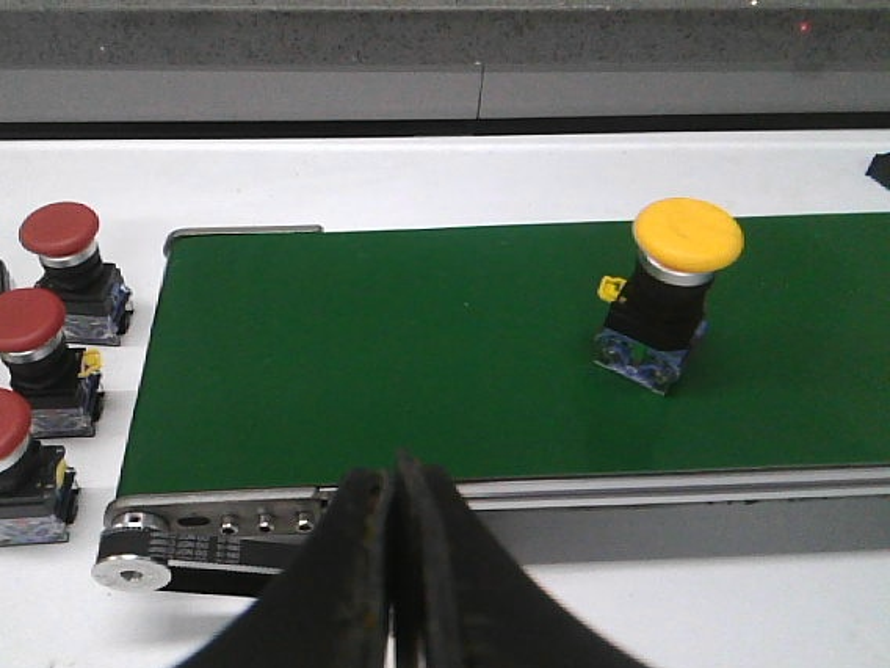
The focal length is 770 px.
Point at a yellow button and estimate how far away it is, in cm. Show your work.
Pixel: (693, 235)
Endpoints: (635, 235), (741, 235)
Span in pixels = 741 - 635 = 106 px
Actual span ≈ 3.7 cm
Depth = focal length · actual span / span in pixels = 770 · 3.7 / 106 = 26.9 cm
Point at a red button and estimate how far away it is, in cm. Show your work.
Pixel: (60, 231)
Endpoints: (21, 229), (97, 229)
Span in pixels = 97 - 21 = 76 px
Actual span ≈ 3.6 cm
Depth = focal length · actual span / span in pixels = 770 · 3.6 / 76 = 36.5 cm
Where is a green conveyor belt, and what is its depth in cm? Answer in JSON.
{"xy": [314, 353], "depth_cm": 33.8}
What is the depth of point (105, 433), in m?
0.393
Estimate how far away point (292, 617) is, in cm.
6.9
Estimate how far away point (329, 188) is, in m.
0.529
